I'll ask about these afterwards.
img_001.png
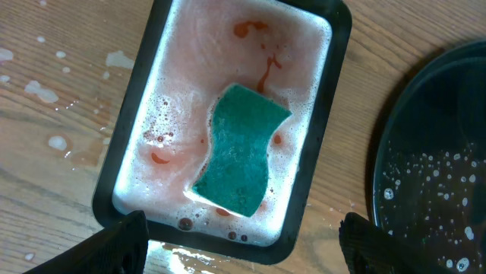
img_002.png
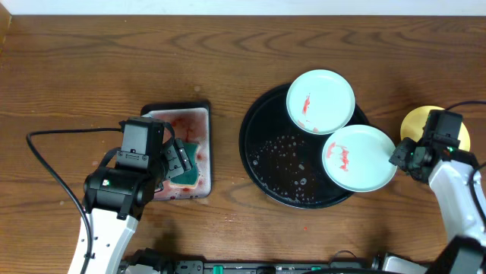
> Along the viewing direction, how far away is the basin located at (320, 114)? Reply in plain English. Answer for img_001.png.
Depth: 0.271 metres.
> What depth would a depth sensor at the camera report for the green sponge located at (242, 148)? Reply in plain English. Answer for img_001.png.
It's about 0.245 metres away.
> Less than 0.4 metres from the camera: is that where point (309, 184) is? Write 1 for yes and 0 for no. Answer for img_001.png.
1
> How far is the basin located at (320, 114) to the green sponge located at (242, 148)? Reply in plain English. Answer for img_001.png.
They're about 0.096 metres apart.
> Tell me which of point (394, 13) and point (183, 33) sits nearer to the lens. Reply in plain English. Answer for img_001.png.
Looks like point (183, 33).
